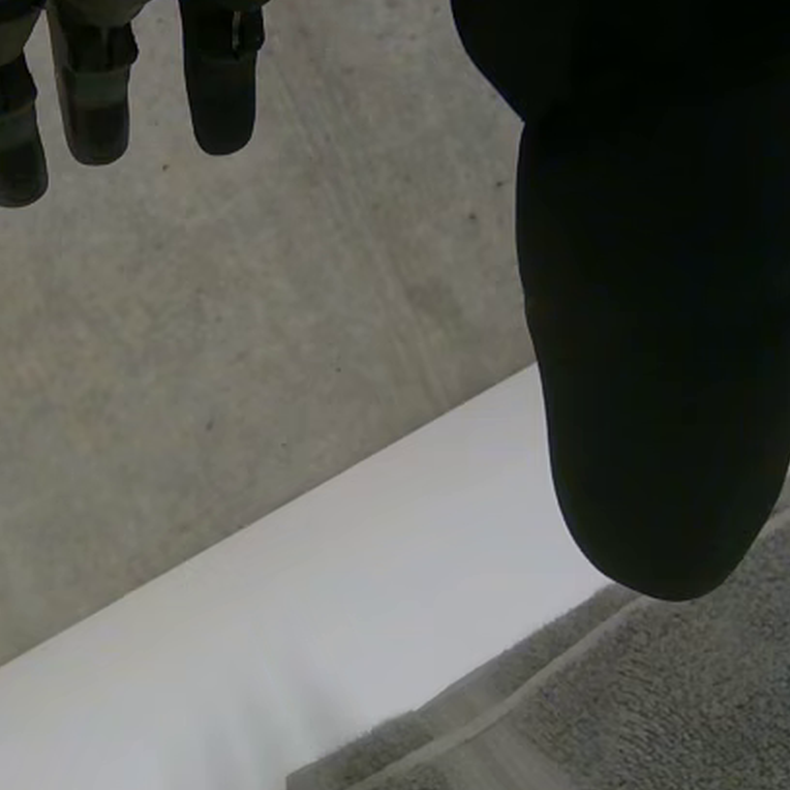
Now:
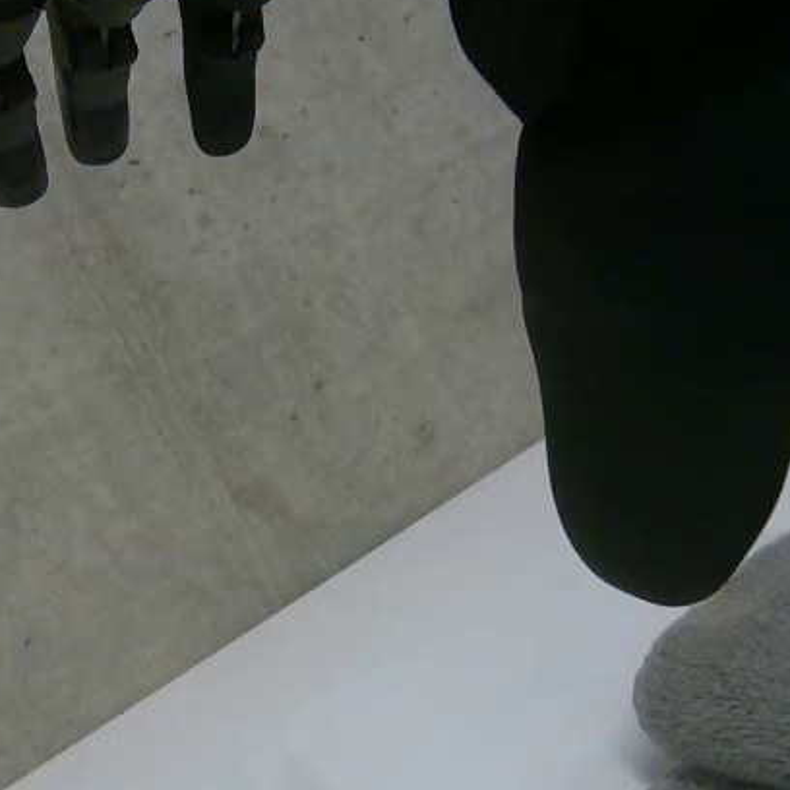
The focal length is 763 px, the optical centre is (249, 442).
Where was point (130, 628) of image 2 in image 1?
[304, 419]
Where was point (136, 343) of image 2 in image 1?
[319, 134]
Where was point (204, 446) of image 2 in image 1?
[381, 243]
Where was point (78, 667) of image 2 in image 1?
[255, 453]
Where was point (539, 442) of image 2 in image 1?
hidden
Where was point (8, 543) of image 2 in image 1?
[193, 331]
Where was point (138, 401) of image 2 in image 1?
[319, 195]
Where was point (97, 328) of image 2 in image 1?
[282, 117]
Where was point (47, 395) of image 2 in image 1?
[232, 186]
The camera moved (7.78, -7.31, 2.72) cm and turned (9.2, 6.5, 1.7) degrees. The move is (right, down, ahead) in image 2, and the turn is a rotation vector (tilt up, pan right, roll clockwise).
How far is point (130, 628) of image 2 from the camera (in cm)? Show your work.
Same point in image 1: (304, 419)
Lens distortion: small
With the camera's turn undone = (304, 419) rotated by (-9.2, -6.5, -1.7) degrees = (218, 542)
Disparity in x = 218 − 130 = 88 px
Pixels from centre = 218 − 249 = -31 px
Depth = (focal length × move right − pixels from centre × move ahead) / disparity = (763 × 7.78 − (-31) × 2.72) / 88 = (5936.14 − (-84.32)) / 88 = 6020.46 / 88 = 68.4 cm
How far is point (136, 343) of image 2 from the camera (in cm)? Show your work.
Same point in image 1: (319, 134)
Lens distortion: small
With the camera's turn undone = (319, 134) rotated by (-9.2, -6.5, -1.7) degrees = (224, 269)
Disparity in x = 224 − 136 = 88 px
Pixels from centre = 224 − 249 = -25 px
Depth = (focal length × move right − pixels from centre × move ahead) / disparity = (763 × 7.78 − (-25) × 2.72) / 88 = (5936.14 − (-68)) / 88 = 6004.14 / 88 = 68.2 cm
